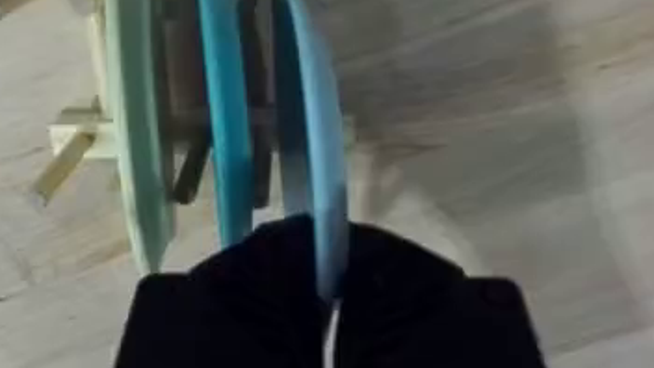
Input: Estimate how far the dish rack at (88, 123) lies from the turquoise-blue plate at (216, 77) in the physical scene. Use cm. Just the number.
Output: 12.1
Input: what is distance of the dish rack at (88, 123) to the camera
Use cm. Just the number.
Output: 27.8
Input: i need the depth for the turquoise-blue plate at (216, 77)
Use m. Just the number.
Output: 0.178
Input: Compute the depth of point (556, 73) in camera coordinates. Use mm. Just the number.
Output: 292
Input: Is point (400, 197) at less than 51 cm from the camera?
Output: Yes.
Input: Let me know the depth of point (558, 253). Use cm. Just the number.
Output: 33.1
